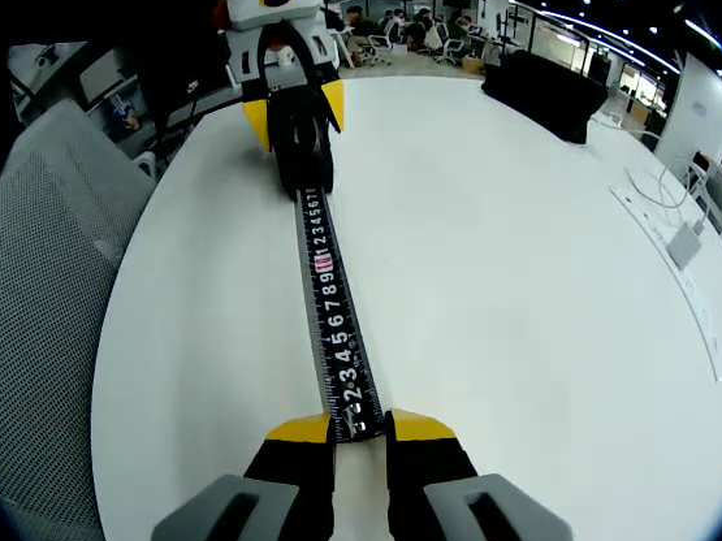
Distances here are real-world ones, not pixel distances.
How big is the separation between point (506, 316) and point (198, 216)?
0.261 metres

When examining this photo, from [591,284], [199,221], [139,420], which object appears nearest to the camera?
[139,420]

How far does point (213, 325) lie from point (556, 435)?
21.3 centimetres

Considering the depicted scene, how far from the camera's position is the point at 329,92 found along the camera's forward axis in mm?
198

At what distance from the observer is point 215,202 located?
0.763ft

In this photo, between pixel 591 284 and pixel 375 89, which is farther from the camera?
pixel 375 89

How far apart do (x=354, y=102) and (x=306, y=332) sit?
0.371 m

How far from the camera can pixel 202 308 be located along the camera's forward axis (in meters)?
0.161

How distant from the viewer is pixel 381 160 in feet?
0.831

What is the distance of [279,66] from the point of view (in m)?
0.859

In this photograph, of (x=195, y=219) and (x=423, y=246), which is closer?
(x=423, y=246)

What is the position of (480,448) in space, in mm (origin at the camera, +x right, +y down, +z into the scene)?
(60, 86, 106)

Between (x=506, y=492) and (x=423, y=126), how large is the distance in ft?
1.153

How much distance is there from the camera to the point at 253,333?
15.0 centimetres

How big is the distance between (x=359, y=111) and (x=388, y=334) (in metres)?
0.327

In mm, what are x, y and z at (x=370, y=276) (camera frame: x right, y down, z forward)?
(6, 4, 171)

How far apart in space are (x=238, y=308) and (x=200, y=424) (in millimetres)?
76

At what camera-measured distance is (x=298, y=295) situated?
6.47 inches

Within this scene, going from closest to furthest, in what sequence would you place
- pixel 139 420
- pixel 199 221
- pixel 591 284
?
pixel 139 420, pixel 591 284, pixel 199 221

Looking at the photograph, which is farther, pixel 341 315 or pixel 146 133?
pixel 146 133

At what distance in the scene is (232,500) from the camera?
4.1cm

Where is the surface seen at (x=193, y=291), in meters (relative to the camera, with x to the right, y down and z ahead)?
(-0.119, 0.014, 0.170)

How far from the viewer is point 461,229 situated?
19.3 cm
